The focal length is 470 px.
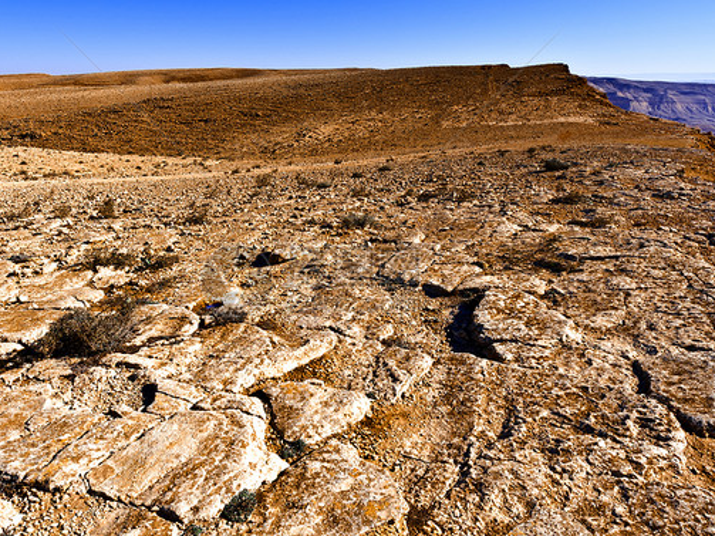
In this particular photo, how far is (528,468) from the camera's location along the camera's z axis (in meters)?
4.08

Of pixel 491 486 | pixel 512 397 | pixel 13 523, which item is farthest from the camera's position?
pixel 512 397

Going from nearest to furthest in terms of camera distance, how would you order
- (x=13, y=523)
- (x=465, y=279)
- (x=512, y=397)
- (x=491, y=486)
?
(x=13, y=523)
(x=491, y=486)
(x=512, y=397)
(x=465, y=279)

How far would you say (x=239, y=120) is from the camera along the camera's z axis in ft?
112

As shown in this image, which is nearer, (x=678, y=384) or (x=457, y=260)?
(x=678, y=384)

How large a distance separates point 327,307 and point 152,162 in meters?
20.8

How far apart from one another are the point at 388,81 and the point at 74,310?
4416 cm

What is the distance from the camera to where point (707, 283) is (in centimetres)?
762

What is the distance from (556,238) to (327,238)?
14.8ft

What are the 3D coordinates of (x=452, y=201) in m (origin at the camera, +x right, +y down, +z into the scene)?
(2.45, -1.77, 13.06)

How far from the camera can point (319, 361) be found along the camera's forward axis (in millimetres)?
5466

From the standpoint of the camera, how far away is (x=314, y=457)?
4.06 meters

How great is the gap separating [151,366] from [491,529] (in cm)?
368

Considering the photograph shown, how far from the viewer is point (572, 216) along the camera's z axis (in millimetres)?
11438

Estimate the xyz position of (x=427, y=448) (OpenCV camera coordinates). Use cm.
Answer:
(60, 164, 433)

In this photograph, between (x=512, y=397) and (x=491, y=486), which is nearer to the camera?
(x=491, y=486)

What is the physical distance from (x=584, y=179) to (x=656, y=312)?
9.29 m

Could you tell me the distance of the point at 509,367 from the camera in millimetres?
5503

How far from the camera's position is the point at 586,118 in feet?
105

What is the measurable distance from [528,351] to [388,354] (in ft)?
5.33

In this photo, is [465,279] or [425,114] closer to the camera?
[465,279]

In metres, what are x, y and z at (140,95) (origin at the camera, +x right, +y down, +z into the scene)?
(-20.07, -15.71, 42.04)

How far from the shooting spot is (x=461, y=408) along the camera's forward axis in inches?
192
